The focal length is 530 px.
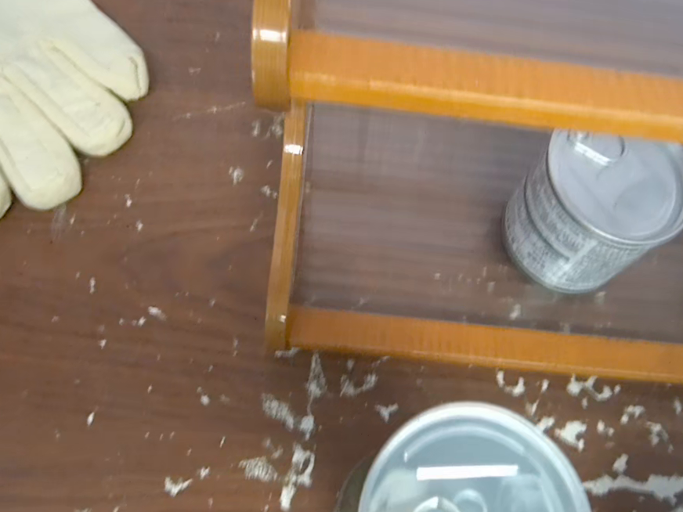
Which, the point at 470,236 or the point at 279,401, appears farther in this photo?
the point at 470,236

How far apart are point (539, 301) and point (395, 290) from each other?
0.288ft

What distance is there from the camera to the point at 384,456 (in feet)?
0.531

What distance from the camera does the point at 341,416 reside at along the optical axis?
281mm

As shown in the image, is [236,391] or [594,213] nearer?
[594,213]

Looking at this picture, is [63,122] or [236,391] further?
[63,122]

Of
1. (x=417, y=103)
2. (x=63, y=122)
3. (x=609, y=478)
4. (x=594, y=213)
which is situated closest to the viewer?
(x=417, y=103)

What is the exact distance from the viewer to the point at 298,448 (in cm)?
27.3

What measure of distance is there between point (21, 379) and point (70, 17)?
22.1cm

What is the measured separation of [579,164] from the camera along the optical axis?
265 millimetres

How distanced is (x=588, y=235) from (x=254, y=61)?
176mm

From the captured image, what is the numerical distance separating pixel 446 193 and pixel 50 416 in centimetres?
25.6

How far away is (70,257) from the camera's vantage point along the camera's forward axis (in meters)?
0.305

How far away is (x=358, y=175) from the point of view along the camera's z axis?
339 mm

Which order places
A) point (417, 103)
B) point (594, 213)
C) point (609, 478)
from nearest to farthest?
point (417, 103)
point (594, 213)
point (609, 478)

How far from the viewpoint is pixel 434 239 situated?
325 millimetres

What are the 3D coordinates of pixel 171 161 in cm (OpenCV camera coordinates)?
(-10.5, -5.3, 33.5)

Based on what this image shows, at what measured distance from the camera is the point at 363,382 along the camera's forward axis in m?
0.289

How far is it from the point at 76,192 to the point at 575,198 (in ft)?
0.900

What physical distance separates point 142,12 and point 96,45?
46 millimetres

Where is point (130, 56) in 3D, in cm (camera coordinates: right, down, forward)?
(-12.9, -11.3, 33.9)

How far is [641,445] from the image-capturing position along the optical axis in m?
0.288

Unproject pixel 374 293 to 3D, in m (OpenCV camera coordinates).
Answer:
(0.020, 0.021, 0.308)
